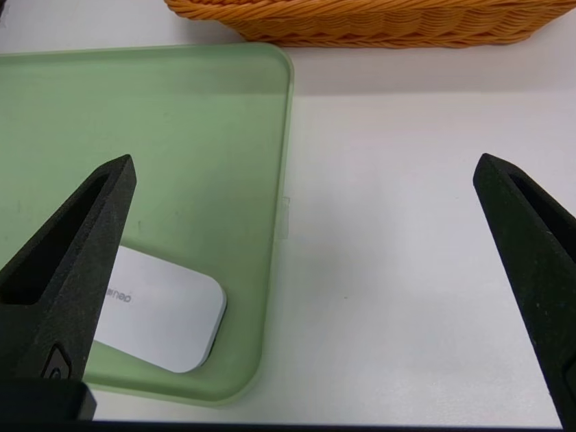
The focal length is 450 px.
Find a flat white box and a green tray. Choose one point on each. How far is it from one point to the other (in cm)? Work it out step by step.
Flat white box: pixel (165, 312), depth ≈ 27.7 cm
Green tray: pixel (97, 109), depth ≈ 38.5 cm
Difference in the image plane ≈ 16.8 cm
Depth difference = 38.5 − 27.7 = 10.8 cm
Straight-line distance = √(difference in the image plane² + depth difference²) = √(16.8² + 10.8²) = 20.0 cm
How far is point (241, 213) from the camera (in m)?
0.323
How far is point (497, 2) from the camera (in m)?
0.254
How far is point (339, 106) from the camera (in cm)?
34.2
